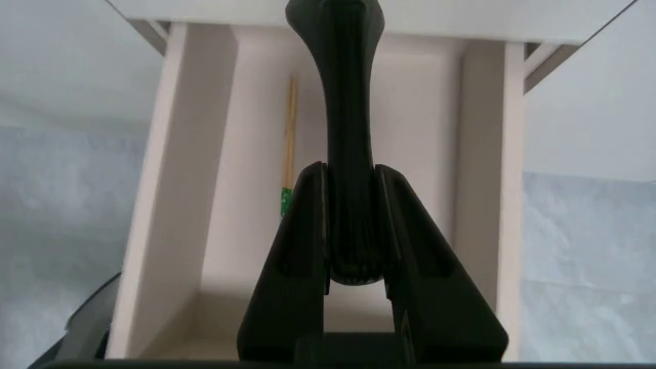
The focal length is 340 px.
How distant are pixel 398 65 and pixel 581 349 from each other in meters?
0.788

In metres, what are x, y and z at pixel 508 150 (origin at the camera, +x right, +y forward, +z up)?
(0.183, 0.330, 0.032)

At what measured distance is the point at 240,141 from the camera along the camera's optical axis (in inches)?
19.05

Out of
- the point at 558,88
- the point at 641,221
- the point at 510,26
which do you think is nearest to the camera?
the point at 510,26

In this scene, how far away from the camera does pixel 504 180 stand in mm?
326

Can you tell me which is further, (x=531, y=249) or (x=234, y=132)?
(x=531, y=249)

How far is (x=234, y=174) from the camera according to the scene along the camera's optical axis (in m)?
0.477

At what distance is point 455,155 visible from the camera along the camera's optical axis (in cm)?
46.6

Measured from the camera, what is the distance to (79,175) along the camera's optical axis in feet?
3.066

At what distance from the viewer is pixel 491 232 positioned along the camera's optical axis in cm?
33.9

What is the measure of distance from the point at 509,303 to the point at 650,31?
28.2cm

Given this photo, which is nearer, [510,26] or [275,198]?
[510,26]

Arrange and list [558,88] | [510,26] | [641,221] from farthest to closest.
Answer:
[641,221]
[558,88]
[510,26]

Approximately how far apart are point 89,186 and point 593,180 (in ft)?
4.356

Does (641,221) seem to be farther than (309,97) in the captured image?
Yes

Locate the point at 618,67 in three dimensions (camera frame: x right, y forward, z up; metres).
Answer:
(0.323, 0.361, 0.127)

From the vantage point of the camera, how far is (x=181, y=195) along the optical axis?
1.245 ft

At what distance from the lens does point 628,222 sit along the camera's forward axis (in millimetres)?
786

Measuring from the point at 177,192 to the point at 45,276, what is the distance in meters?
0.828

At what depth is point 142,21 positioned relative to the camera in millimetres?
325

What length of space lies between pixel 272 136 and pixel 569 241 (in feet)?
2.493

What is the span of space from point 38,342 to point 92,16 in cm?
97.9

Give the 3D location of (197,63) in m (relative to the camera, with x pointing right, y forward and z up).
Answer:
(-0.148, 0.384, 0.138)
